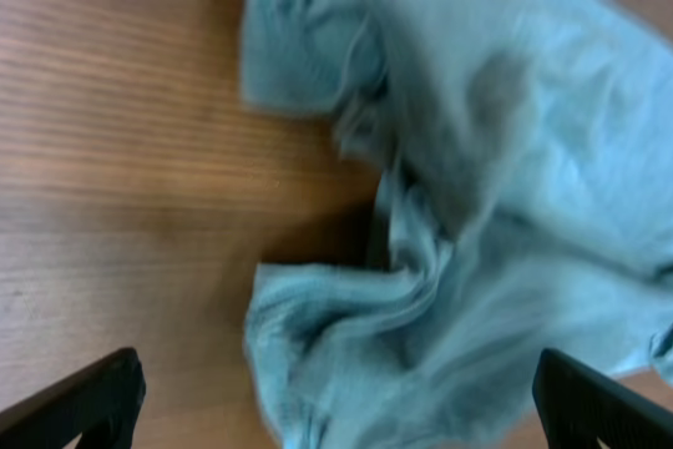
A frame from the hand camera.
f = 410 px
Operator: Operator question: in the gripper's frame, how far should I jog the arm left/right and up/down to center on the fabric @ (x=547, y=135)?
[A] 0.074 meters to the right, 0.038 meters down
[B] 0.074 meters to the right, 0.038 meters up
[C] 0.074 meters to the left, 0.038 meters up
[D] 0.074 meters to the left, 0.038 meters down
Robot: B
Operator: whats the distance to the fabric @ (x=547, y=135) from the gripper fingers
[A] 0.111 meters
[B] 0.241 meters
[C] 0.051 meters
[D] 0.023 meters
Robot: A
